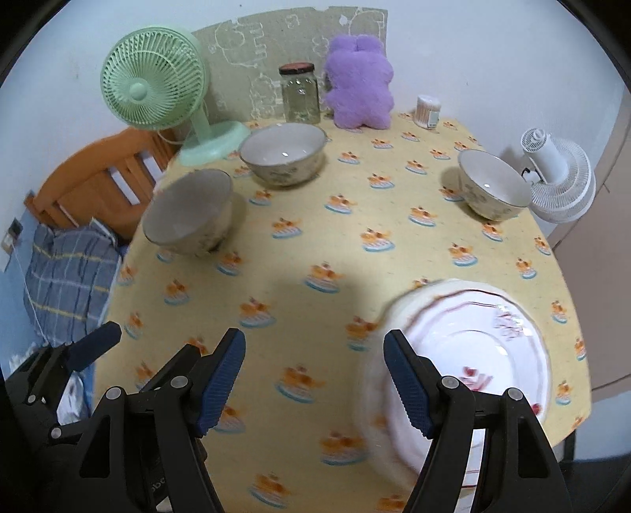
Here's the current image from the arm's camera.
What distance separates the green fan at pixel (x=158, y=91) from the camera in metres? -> 0.238
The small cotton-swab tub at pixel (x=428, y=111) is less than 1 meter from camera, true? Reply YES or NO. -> YES
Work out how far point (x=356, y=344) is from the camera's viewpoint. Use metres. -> 0.229
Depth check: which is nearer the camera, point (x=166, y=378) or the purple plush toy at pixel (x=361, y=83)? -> point (x=166, y=378)
